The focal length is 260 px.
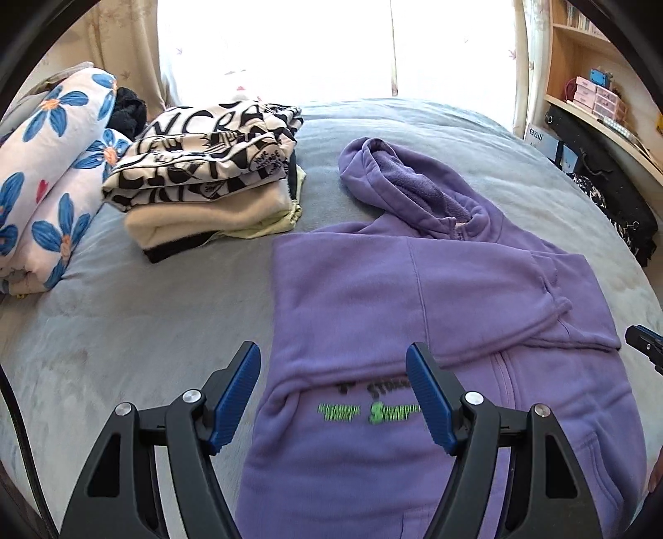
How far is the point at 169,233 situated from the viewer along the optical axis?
0.33 m

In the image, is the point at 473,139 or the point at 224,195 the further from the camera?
the point at 473,139

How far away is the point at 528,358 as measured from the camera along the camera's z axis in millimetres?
206

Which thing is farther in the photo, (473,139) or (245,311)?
(473,139)

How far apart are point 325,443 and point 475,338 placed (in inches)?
6.63

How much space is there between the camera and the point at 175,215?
11.90 inches

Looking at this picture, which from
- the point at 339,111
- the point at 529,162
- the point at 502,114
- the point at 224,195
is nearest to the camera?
the point at 224,195

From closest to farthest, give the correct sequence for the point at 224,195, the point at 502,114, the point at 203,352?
the point at 203,352
the point at 224,195
the point at 502,114

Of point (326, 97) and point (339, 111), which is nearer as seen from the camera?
point (339, 111)

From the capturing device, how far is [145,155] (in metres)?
0.26

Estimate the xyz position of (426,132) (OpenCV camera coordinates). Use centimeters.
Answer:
(27.7, -42.6, 60.6)

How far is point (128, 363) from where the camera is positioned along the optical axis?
22.3cm

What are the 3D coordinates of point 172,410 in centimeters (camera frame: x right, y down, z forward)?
(-5.0, 4.1, 6.2)

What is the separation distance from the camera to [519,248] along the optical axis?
1.018 feet

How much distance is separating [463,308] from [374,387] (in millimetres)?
120

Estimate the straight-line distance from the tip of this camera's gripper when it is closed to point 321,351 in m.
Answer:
0.10

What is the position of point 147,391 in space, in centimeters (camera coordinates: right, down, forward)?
(-19.6, 11.8, 20.4)

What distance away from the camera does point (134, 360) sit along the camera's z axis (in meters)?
0.23

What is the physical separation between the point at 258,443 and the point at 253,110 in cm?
47.2

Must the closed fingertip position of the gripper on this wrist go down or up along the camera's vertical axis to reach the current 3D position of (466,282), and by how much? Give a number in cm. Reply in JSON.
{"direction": "up", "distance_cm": 3.4}

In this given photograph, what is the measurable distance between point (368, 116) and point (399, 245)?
0.65 m

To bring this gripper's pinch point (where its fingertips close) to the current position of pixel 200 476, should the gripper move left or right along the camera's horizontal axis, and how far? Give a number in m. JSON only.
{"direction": "left", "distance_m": 0.031}

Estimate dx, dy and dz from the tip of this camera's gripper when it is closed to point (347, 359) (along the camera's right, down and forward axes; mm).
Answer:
(15, 34, 86)

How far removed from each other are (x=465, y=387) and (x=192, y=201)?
391 mm

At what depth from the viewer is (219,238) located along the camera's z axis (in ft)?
1.22

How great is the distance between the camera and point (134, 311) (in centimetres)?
27.6

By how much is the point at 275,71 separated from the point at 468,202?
1.11 meters
